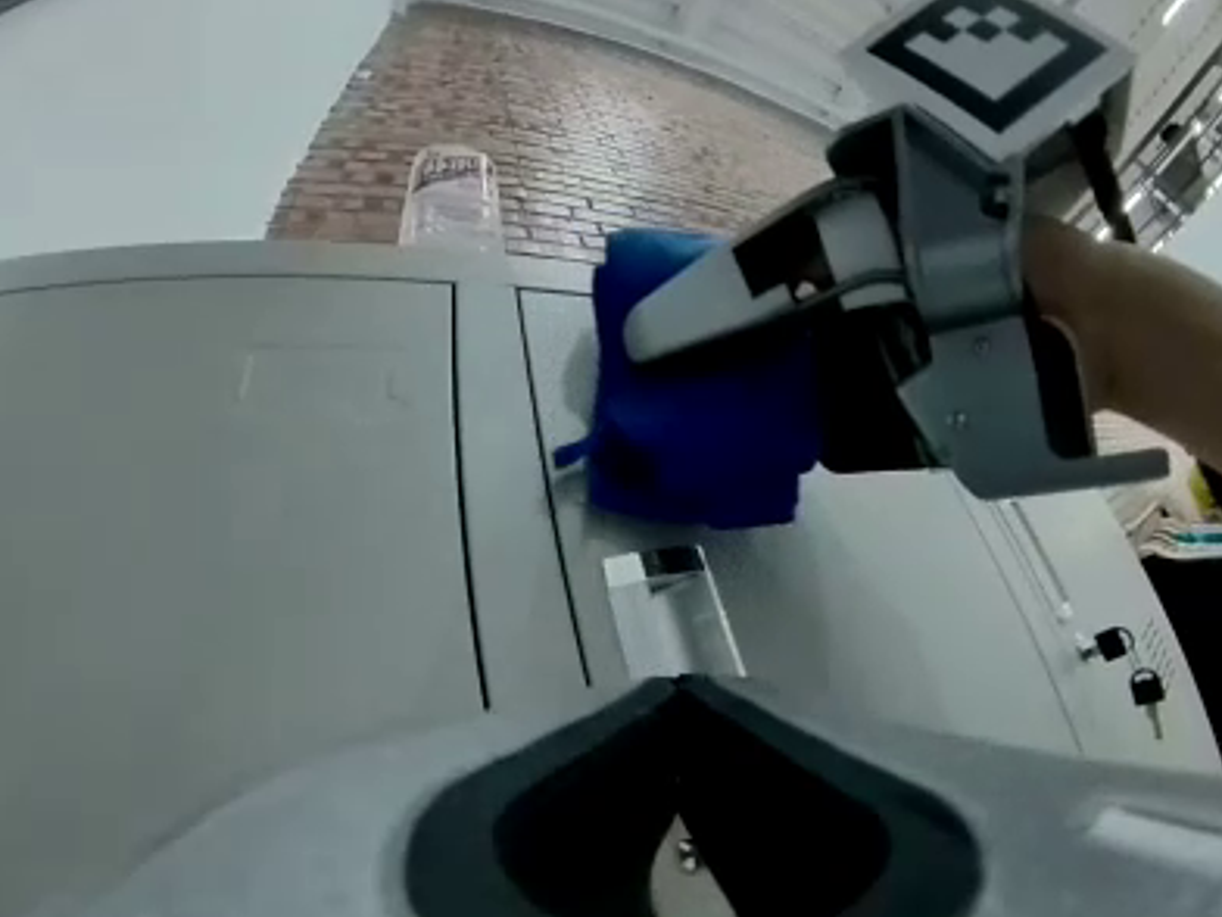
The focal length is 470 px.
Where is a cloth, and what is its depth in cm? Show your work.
Pixel: (696, 413)
Edge pixels: (596, 362), (816, 405)
Apparent span = √((816 − 596)² + (405 − 362)²) = 224 px
True span ≈ 8.7 cm
Depth = focal length × true span ÷ apparent span = 470 × 8.7 ÷ 224 = 18.3 cm
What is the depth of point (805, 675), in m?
0.171
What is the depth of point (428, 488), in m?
0.153
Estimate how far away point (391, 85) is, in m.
1.194
